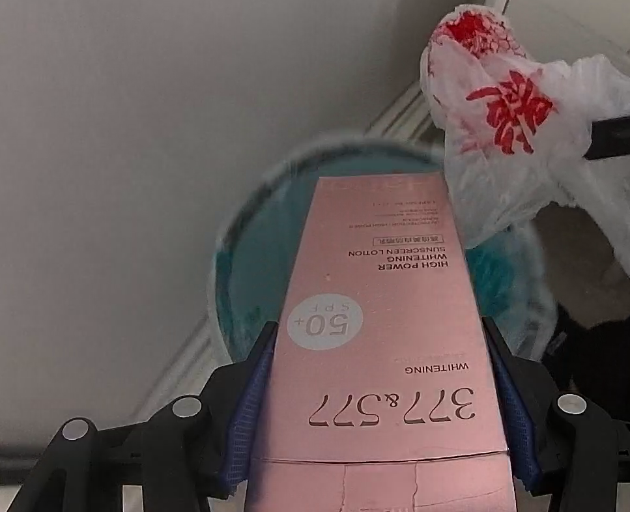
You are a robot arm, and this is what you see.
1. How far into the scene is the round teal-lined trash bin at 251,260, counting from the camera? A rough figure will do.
33 cm
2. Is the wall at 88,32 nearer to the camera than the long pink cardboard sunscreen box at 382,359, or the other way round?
the long pink cardboard sunscreen box
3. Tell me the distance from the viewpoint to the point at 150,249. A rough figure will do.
33 cm
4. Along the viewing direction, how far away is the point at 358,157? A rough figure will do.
34 cm
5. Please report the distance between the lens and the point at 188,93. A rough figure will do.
26 cm
